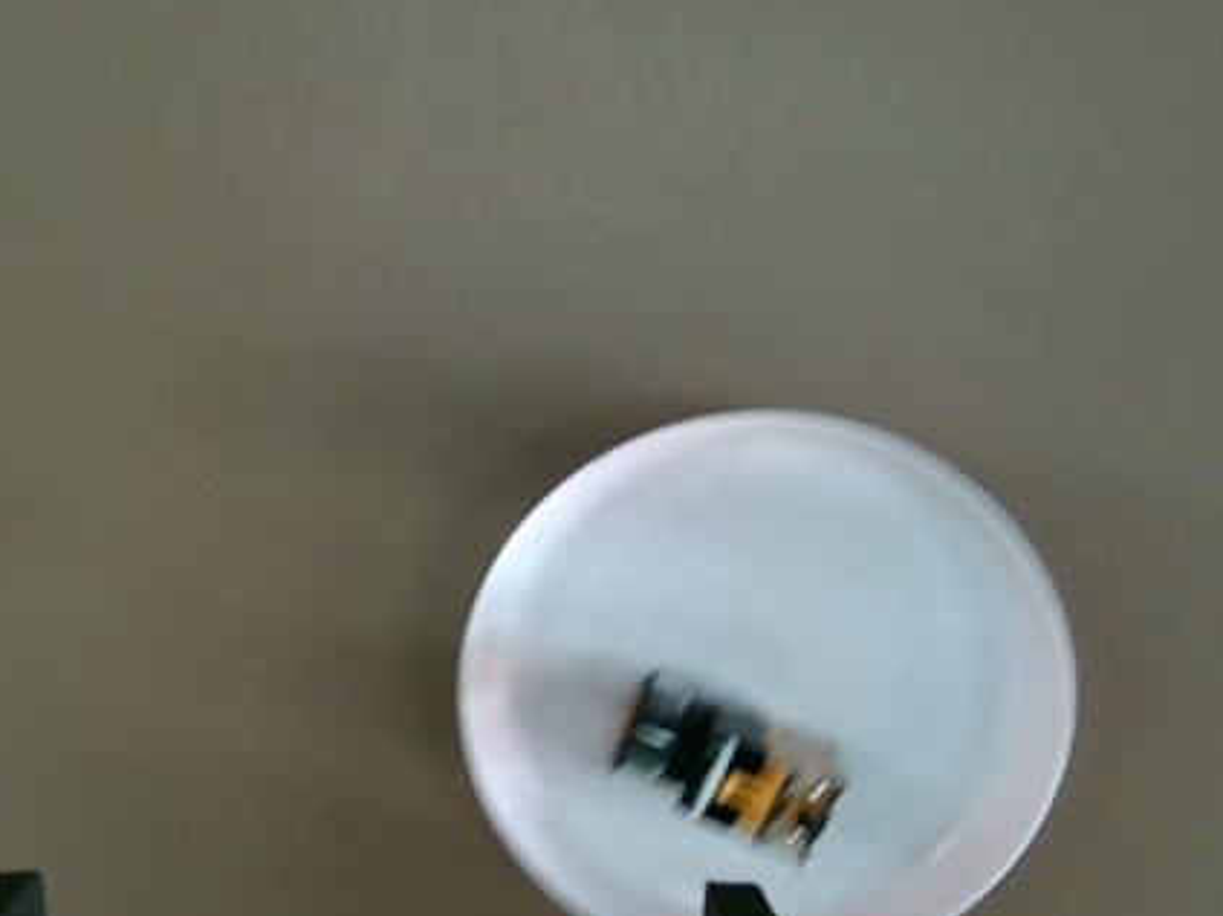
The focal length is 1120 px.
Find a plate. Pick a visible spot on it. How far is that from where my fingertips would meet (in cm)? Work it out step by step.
Where the fingertips would meet: at (384, 908), depth: about 16.4 cm
Plate: at (793, 562), depth: about 35.0 cm
Forward = object depth - fingertip depth = 35.0 - 16.4 = 18.6 cm
Right of the fingertips: about 11.6 cm
Down from the fingertips: about -4.1 cm
Straight-line distance = sqrt(forward^2 + right^2 + down^2) = sqrt(18.6^2 + 11.6^2 + (-4.1)^2) = 22.3 cm
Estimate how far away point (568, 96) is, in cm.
34.0
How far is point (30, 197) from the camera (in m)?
0.378
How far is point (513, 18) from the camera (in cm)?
33.8
